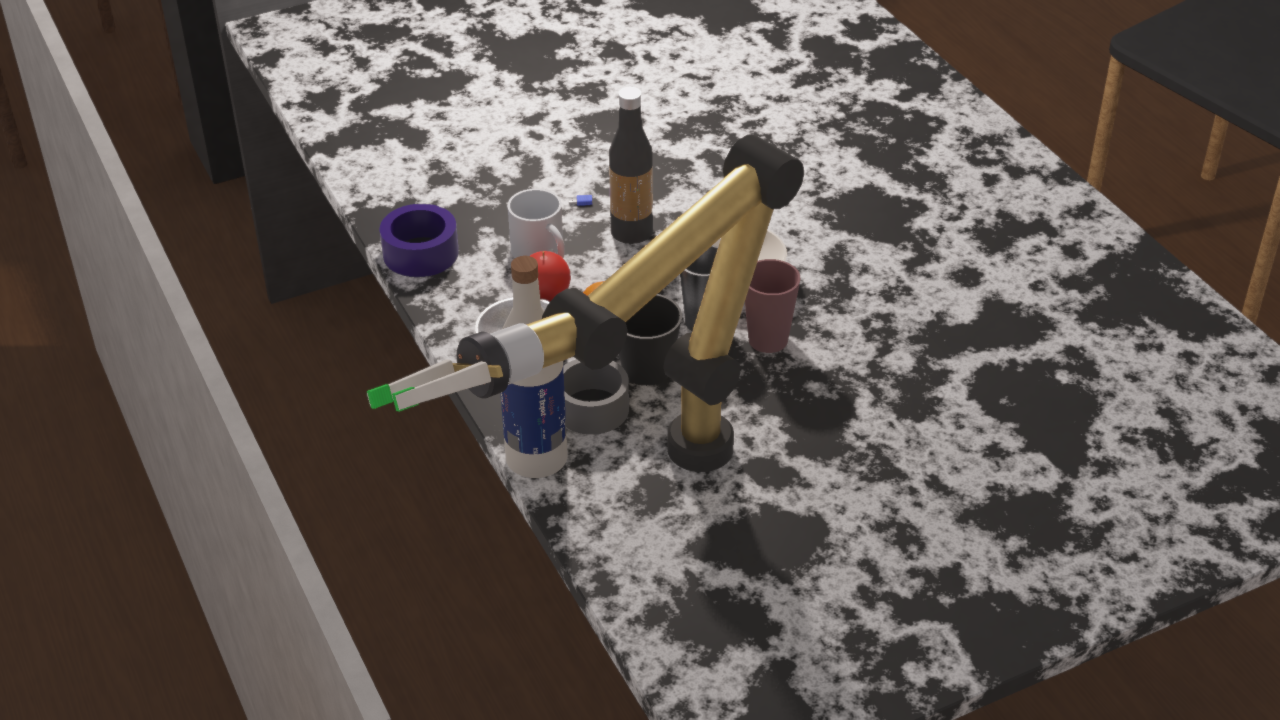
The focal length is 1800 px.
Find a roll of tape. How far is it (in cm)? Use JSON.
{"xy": [419, 253], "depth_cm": 244.7}
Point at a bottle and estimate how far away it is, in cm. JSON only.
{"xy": [534, 395], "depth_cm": 209.1}
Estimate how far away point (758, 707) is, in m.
1.919
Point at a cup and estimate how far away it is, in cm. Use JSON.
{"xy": [771, 304], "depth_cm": 228.4}
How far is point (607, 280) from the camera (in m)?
1.899
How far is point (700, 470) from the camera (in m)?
2.178
